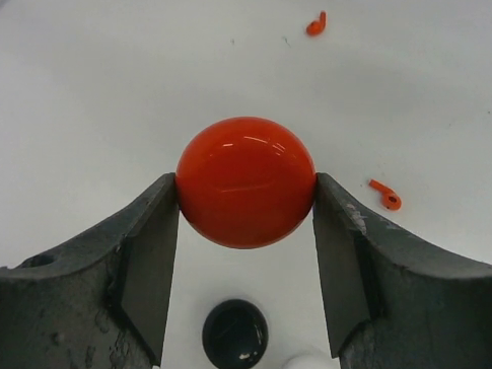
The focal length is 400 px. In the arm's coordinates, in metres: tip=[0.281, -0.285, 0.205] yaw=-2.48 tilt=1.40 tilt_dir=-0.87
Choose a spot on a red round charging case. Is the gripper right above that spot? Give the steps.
Red round charging case: pixel (244, 181)
Going straight down, the gripper lands at: (246, 182)
Error right in the image ≈ 0.004 m
Error up in the image ≈ -0.007 m
Image right, in the arm's axes = (cos(yaw), sin(yaw)) = (cos(-2.48), sin(-2.48)) = (-0.789, -0.614)
Image up, in the arm's axes = (-sin(yaw), cos(yaw)) = (0.614, -0.789)
Move = error right × image right + error up × image up = 0.004 × (-0.789, -0.614) + (-0.007) × (0.614, -0.789) = (-0.007, 0.003) m
Target = tip + move = (0.281, -0.285) + (-0.007, 0.003) = (0.274, -0.282) m
Distance to move = √((-0.007)² + 0.003²) = 0.008 m
Lined up (within 0.02 m)? 0.008 < 0.02, so yes
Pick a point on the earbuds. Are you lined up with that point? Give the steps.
Earbuds: pixel (317, 24)
Going straight down, the gripper lands at: (246, 182)
Error right in the image ≈ 0.035 m
Error up in the image ≈ 0.238 m
Image right, in the arm's axes = (cos(yaw), sin(yaw)) = (cos(-2.48), sin(-2.48)) = (-0.789, -0.614)
Image up, in the arm's axes = (-sin(yaw), cos(yaw)) = (0.614, -0.789)
Move = error right × image right + error up × image up = 0.035 × (-0.789, -0.614) + 0.238 × (0.614, -0.789) = (0.119, -0.209) m
Target = tip + move = (0.281, -0.285) + (0.119, -0.209) = (0.400, -0.494) m
Distance to move = √(0.119² + (-0.209)²) = 0.241 m
Lined up (within 0.02 m)? 0.241 ≥ 0.02, so no
